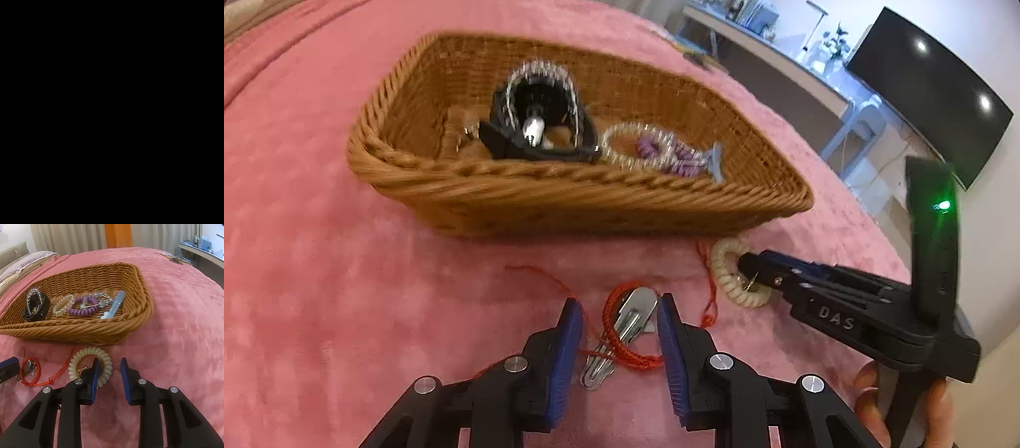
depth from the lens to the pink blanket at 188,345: 4.9 in
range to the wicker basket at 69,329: 3.4 in
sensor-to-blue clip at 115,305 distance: 6.4 in
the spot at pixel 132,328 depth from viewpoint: 3.2 in
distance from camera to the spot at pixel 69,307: 6.2 in
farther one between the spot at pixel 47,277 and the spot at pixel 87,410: the spot at pixel 47,277
